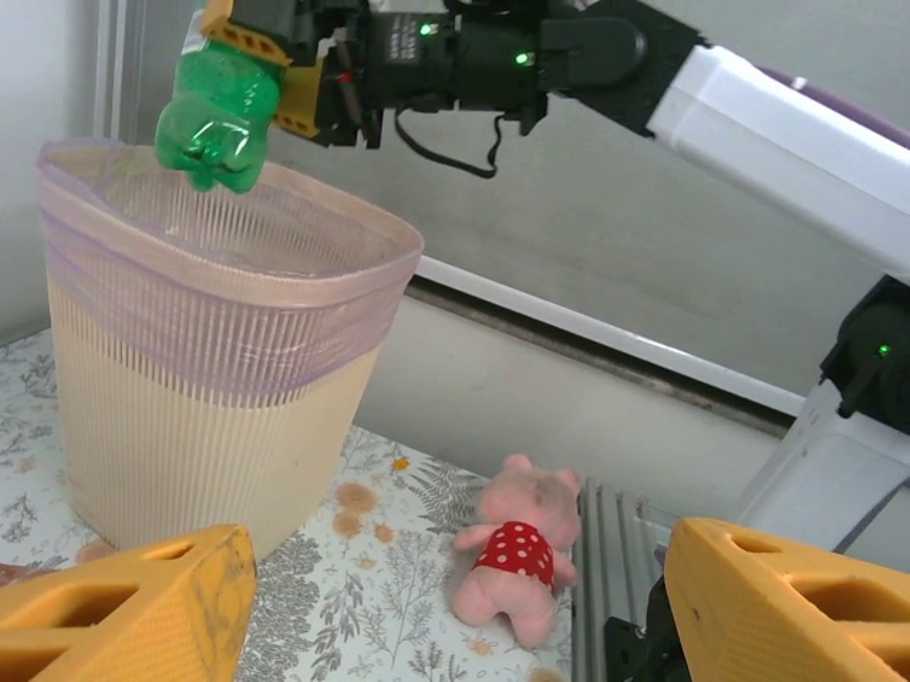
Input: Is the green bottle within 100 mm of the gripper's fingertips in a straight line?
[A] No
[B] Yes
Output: A
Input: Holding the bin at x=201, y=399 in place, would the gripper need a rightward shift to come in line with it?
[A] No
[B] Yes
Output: A
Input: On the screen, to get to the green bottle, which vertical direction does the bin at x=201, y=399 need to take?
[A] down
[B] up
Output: B
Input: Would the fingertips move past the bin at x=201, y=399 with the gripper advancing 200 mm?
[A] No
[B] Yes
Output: A
